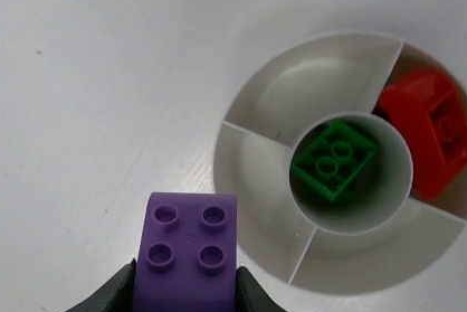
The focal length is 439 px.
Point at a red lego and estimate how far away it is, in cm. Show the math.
Position in the image: (426, 129)
Endpoints: (405, 72), (453, 179)
Size in pixels = √((453 − 405)² + (179 − 72)²) = 117 px
Real size ≈ 6.1 cm
Distance from the camera = focal length × real size ÷ size in pixels = 439 × 6.1 ÷ 117 = 22.9 cm
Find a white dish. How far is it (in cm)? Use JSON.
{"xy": [263, 173], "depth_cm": 32.3}
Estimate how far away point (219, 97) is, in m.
0.34
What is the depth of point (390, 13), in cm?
30.6
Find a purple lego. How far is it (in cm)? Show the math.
Position in the image: (184, 243)
Endpoints: (135, 274), (234, 277)
Size in pixels = √((234 − 135)² + (277 − 274)²) = 99 px
Real size ≈ 3.0 cm
Distance from the camera = focal length × real size ÷ size in pixels = 439 × 3.0 ÷ 99 = 13.3 cm
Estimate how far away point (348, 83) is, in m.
0.30
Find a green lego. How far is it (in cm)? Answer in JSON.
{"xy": [334, 160], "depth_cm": 26.0}
